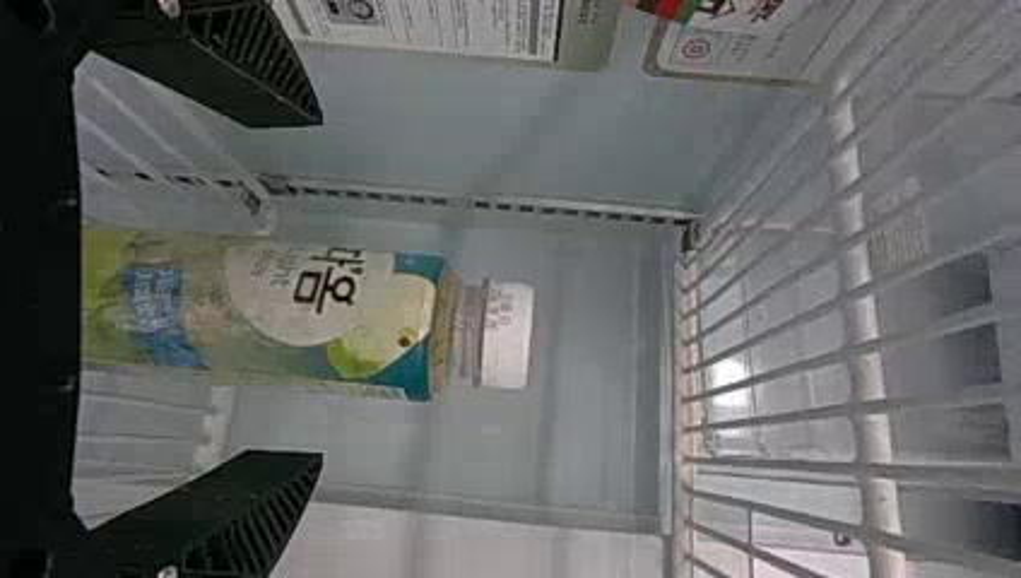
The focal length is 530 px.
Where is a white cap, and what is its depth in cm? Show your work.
Location: (509, 295)
Opposite edges: (502, 386), (510, 283)
Size in pixels = sqrt((510 - 502)**2 + (386 - 283)**2) = 103 px
Real size ~ 3.7 cm
Distance = focal length * real size / size in pixels = 530 * 3.7 / 103 = 19.0 cm
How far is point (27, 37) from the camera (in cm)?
6.8
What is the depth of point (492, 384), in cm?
18.8
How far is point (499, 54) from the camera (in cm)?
21.1
